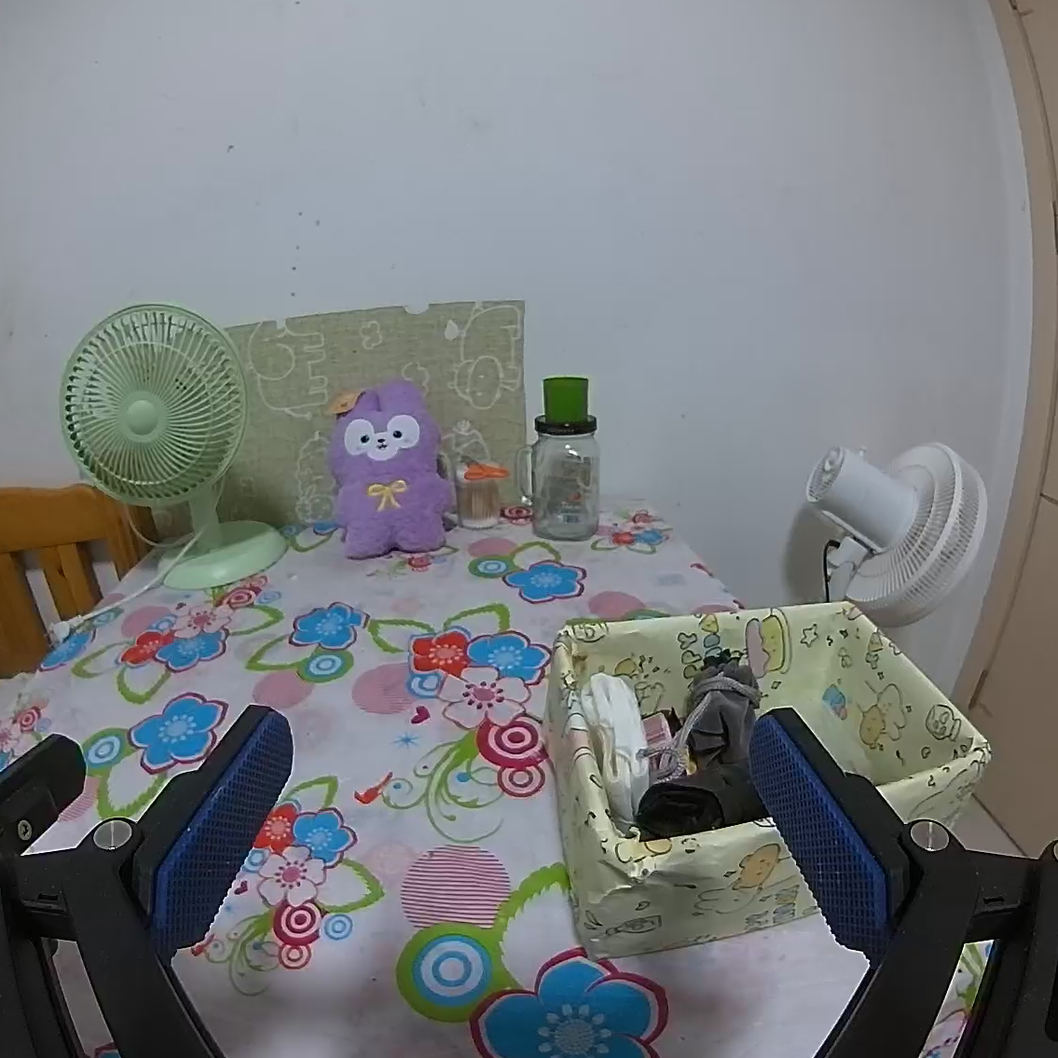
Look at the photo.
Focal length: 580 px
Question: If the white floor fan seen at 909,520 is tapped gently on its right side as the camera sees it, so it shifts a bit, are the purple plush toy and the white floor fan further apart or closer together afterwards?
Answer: Closer together.

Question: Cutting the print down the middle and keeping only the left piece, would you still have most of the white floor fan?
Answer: No.

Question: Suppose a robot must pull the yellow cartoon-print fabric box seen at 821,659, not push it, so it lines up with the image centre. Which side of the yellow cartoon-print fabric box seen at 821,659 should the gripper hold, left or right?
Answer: Left.

